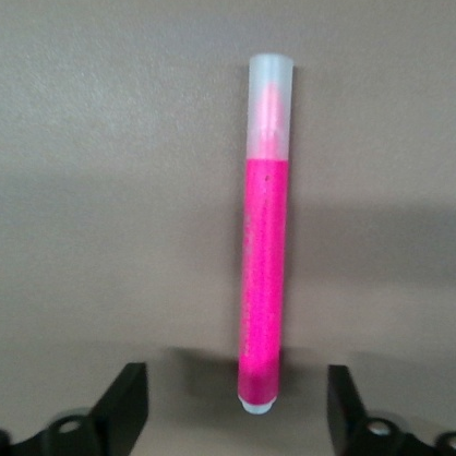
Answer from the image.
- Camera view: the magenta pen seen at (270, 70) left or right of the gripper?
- Right.
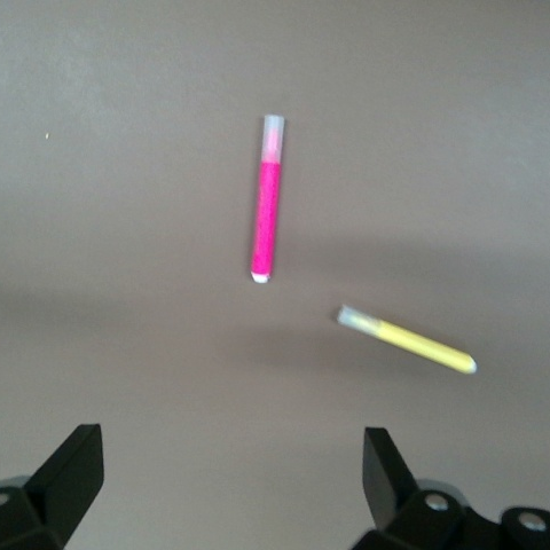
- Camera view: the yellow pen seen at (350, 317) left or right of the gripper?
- Right.
